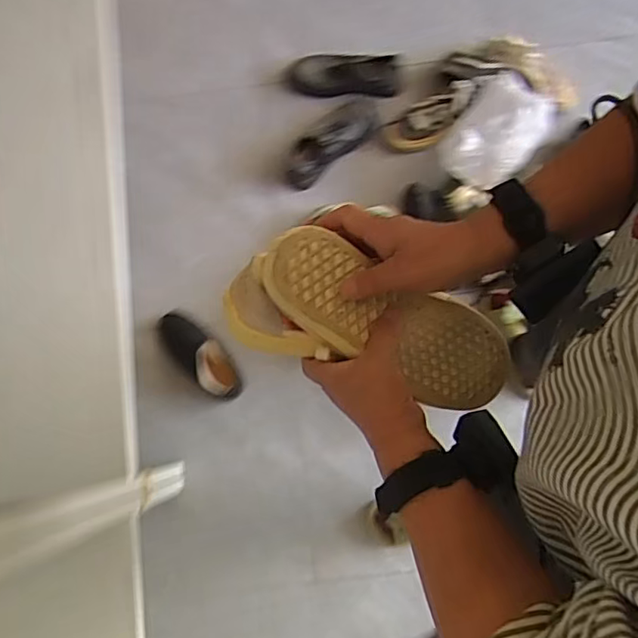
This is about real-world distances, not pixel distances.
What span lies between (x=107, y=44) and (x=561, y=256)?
1333mm

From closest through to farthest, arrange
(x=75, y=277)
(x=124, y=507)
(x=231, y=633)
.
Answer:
1. (x=124, y=507)
2. (x=231, y=633)
3. (x=75, y=277)

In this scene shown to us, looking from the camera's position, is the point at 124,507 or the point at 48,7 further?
the point at 48,7

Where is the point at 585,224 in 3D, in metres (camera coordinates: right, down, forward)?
(0.196, -0.070, 0.416)

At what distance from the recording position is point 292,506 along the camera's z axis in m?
1.221

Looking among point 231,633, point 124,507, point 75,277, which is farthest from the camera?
point 75,277

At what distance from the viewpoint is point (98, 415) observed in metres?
1.380

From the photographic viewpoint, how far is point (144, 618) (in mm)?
1161

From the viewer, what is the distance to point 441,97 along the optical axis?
4.104 feet

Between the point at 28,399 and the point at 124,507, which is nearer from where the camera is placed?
the point at 124,507

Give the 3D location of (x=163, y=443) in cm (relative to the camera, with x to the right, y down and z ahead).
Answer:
(-33.5, 26.8, 122.0)

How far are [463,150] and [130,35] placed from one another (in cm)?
86.3

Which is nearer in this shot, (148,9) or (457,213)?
(457,213)

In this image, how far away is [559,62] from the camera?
1.241 meters

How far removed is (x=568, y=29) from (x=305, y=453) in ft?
3.852

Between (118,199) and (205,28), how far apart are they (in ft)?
1.537

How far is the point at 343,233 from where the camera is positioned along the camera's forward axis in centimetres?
45.8

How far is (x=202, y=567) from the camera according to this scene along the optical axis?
119.8cm

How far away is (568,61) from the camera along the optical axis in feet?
4.063

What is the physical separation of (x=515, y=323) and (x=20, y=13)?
4.145 feet

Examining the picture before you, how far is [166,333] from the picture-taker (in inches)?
51.02

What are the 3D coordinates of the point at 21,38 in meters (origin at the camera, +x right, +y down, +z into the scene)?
(-0.656, -0.618, 1.247)

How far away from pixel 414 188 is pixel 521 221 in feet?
2.823
